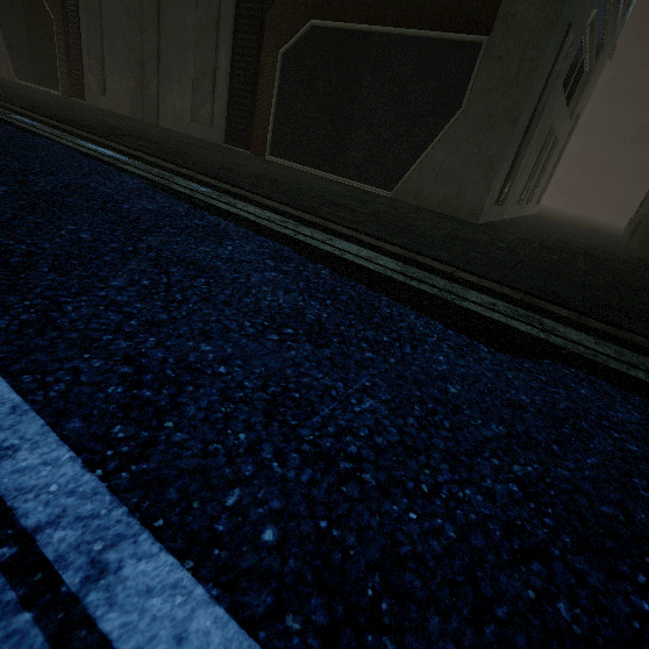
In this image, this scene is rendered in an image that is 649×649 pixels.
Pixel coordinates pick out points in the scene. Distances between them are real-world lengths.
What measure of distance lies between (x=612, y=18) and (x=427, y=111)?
8496mm

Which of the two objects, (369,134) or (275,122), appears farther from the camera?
(275,122)

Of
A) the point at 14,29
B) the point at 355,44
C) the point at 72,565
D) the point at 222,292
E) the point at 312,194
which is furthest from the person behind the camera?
the point at 14,29

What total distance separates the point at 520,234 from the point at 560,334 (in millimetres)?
6187

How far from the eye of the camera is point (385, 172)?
9.14 meters

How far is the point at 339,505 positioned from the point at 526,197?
14.3 metres

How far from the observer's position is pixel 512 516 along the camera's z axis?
1.22m

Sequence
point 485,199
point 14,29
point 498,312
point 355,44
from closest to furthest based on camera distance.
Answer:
point 498,312, point 485,199, point 355,44, point 14,29

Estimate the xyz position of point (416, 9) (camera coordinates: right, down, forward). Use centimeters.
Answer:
(191, -646, 789)

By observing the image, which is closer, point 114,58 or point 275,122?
point 275,122

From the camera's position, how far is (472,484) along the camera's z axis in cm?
132

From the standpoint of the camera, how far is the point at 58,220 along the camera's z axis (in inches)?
110

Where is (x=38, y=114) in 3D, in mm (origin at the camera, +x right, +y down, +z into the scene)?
(-6109, -4478, 8203)

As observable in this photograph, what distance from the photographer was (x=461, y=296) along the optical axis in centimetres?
334

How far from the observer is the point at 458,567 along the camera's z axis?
1.02 meters

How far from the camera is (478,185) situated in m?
8.04

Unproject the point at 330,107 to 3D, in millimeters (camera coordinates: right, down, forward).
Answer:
(169, -5402, 9505)

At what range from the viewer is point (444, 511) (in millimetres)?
1183

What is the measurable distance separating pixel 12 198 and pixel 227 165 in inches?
196

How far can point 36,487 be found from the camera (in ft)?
3.19

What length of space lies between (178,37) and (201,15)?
1202mm

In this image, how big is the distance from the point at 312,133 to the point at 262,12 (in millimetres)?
3275
